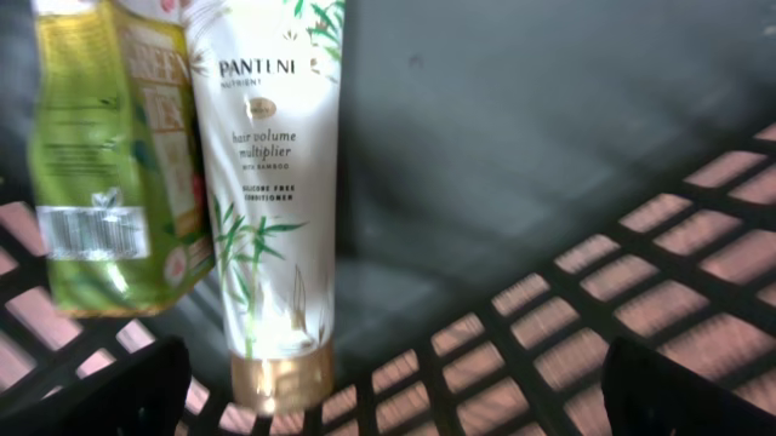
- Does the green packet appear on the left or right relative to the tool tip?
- Left
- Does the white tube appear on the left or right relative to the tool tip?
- Left
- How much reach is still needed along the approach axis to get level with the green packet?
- 2.4 inches
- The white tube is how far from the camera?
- 6.0 inches
